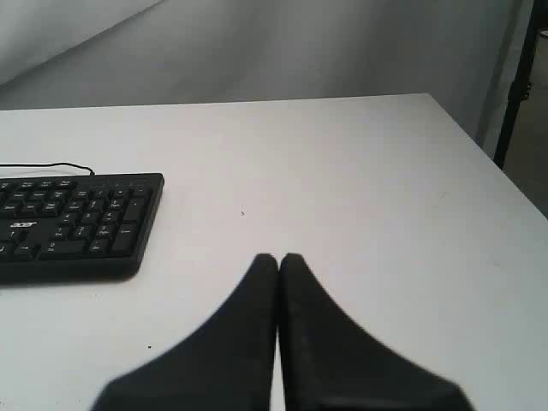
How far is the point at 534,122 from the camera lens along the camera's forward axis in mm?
995

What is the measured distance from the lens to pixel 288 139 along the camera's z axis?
0.58m

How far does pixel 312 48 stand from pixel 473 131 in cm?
48.9

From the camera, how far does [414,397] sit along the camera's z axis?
51 mm

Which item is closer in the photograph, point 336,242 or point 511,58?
point 336,242

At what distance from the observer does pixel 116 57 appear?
0.86 meters

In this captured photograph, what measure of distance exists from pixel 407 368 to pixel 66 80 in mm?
959

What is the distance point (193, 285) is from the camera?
356 millimetres

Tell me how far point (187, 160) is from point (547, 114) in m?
0.86

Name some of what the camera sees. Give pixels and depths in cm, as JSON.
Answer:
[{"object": "dark stand leg", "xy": [517, 83], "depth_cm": 94.8}]

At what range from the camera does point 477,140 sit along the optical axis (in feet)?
3.65

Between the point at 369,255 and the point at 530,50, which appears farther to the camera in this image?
the point at 530,50

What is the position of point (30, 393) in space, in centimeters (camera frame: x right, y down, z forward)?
(-15.9, 13.4, 27.9)

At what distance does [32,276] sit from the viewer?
1.165 feet

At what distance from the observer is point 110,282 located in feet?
1.18

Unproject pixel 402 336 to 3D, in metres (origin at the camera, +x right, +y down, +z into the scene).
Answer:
(0.095, 0.109, 0.314)

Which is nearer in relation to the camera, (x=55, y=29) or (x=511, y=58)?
(x=55, y=29)

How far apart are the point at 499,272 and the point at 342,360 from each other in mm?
359
